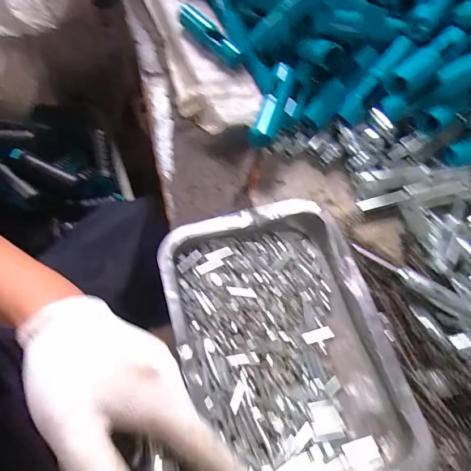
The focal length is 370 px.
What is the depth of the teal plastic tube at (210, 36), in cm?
52.6
